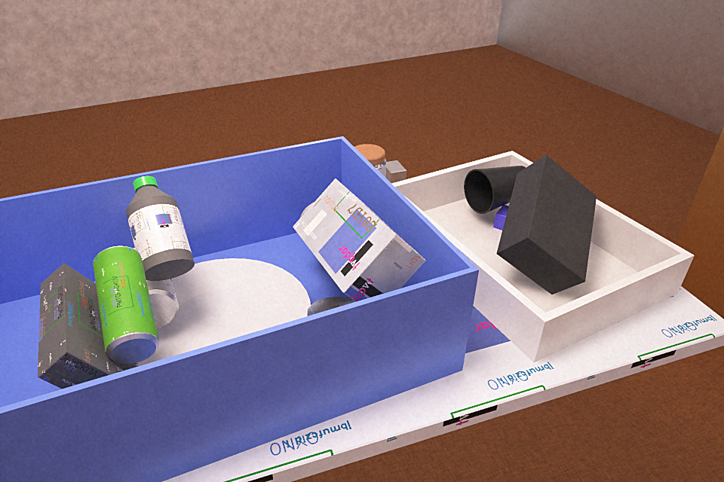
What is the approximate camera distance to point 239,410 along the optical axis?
23.32 inches

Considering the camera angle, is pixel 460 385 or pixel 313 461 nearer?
pixel 313 461

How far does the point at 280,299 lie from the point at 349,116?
315.2cm

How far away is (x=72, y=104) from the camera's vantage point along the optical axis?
3890mm

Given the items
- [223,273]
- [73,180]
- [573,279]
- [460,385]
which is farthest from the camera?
[73,180]

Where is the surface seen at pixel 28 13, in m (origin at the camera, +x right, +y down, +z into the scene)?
(-2.115, -1.446, 3.502)

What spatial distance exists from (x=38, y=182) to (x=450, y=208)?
278.3 cm

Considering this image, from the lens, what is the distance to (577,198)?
0.88m

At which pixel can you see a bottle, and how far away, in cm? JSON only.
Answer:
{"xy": [158, 232], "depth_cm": 70.4}

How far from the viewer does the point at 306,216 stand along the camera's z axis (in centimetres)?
74.5

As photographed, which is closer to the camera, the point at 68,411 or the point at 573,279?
the point at 68,411

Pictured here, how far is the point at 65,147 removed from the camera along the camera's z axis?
3390 mm

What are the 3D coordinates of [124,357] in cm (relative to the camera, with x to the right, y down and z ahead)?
(-25.0, 12.3, 58.1)

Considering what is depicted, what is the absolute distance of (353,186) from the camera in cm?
92.6

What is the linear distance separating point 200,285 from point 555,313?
0.52m

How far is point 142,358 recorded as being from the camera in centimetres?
59.4

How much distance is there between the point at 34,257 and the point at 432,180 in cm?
66.2

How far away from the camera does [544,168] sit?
0.86 metres
